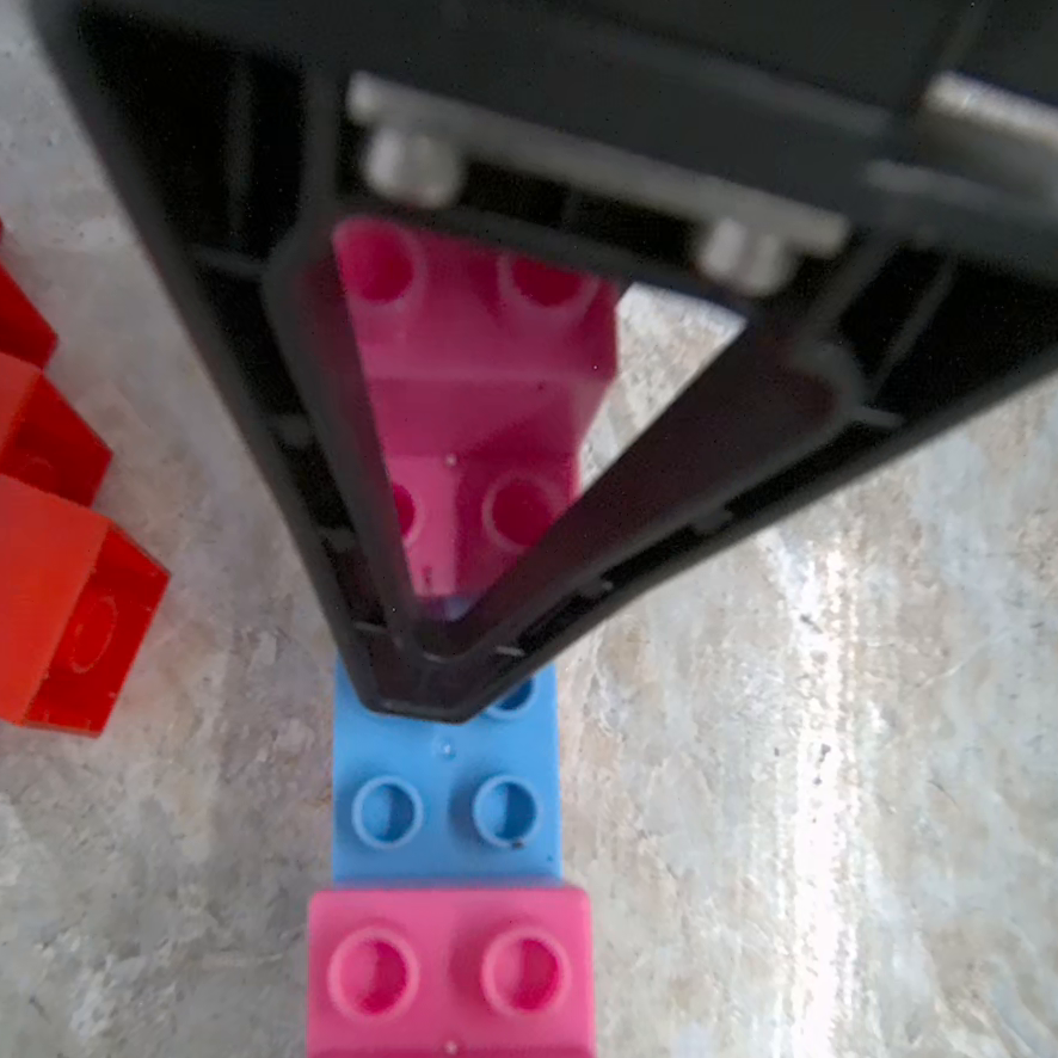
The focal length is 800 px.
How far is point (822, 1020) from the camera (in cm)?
14.5
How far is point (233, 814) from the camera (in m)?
0.145
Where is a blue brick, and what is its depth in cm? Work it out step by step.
Position in the image: (441, 794)
Edge pixels: (333, 775), (558, 775)
Apparent span = 558 - 333 = 225 px
Real span ≈ 2.9 cm
Distance from the camera = focal length · real span / apparent span = 800 · 2.9 / 225 = 10.3 cm
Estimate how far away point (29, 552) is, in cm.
11.8
